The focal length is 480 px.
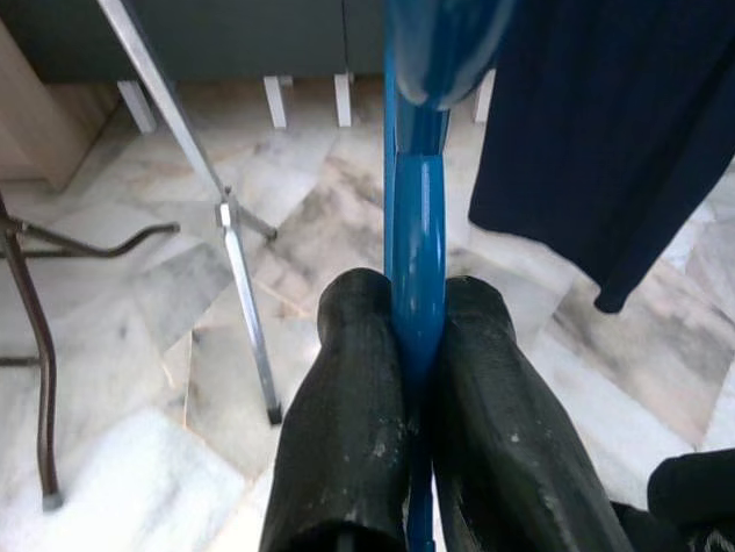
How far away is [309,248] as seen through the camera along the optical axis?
1.071 metres

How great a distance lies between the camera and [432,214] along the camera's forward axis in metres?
0.072

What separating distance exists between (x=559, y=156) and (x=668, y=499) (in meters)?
0.480

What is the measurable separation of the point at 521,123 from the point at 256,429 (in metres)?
0.663

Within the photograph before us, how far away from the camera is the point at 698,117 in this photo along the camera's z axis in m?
0.545

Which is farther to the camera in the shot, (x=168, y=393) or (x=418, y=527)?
(x=168, y=393)

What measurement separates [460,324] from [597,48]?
0.629 metres

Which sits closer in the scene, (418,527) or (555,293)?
(418,527)

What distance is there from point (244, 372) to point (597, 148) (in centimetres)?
70.1

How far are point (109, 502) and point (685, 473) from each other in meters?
0.801

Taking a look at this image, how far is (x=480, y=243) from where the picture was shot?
1.060 meters

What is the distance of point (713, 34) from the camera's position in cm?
48.7

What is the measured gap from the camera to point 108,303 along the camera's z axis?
0.993m

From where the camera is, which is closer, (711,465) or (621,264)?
(711,465)

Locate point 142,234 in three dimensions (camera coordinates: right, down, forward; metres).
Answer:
(-0.466, -0.086, 0.979)

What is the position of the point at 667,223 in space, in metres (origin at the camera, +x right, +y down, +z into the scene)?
(0.419, -0.073, 0.652)

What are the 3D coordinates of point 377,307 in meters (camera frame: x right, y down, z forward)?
(0.002, 0.005, 0.080)

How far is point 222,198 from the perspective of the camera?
0.711m

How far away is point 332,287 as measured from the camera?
3.58 inches

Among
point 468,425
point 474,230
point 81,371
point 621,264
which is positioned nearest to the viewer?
point 468,425

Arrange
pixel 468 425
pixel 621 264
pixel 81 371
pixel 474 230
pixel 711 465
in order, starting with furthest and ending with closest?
pixel 474 230 → pixel 81 371 → pixel 621 264 → pixel 711 465 → pixel 468 425

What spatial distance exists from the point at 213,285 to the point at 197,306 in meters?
0.057

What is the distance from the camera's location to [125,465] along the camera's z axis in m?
0.794
